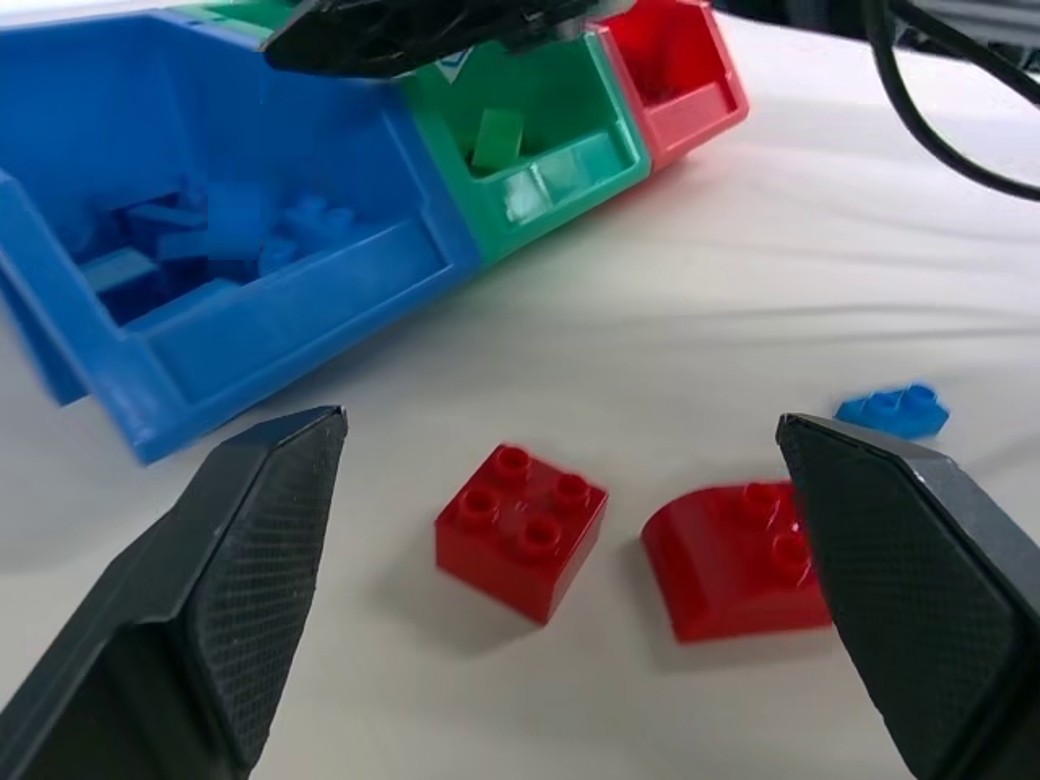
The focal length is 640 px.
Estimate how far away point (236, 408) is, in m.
0.16
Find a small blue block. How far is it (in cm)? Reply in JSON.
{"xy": [907, 413], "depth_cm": 20.3}
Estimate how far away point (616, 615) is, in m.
0.15
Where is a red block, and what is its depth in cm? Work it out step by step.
Position in the image: (517, 532)
Endpoints: (483, 590), (552, 465)
Apparent size = √((552 - 483)² + (590 - 465)²) = 143 px
True size ≈ 3.4 cm
Distance from the camera = focal length · true size / apparent size = 640 · 3.4 / 143 = 15.2 cm
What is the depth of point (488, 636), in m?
0.14
